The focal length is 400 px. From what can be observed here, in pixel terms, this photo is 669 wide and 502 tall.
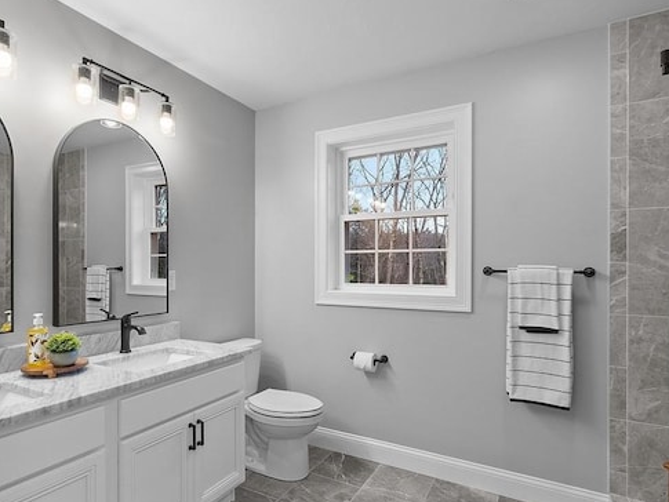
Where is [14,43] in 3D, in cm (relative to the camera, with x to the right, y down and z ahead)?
(-132, -85, 161)

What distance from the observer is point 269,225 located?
3193 millimetres

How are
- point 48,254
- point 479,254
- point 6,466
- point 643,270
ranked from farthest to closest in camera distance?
1. point 479,254
2. point 643,270
3. point 48,254
4. point 6,466

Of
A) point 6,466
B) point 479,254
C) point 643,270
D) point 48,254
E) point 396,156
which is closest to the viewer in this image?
point 6,466

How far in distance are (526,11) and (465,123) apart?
617 mm

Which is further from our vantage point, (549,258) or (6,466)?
(549,258)

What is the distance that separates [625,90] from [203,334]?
9.12ft

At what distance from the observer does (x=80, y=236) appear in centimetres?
192

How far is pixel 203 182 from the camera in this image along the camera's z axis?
2722 mm

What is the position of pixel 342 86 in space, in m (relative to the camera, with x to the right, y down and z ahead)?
(0.05, -1.17, 2.93)

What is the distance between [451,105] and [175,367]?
7.21 ft

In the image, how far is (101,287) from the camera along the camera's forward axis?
203 cm

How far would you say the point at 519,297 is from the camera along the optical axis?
2.32 m

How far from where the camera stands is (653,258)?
2111mm

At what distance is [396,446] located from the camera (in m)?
2.67

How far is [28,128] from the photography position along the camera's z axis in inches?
68.5

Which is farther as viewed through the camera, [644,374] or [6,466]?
[644,374]

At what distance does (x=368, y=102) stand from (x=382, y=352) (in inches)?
67.6

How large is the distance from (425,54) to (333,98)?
2.38 ft

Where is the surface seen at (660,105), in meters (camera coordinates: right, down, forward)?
(1.59, -0.71, 2.13)

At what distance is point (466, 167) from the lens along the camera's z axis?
2548mm

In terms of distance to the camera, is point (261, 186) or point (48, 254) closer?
point (48, 254)

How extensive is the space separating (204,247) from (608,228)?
2.36 m
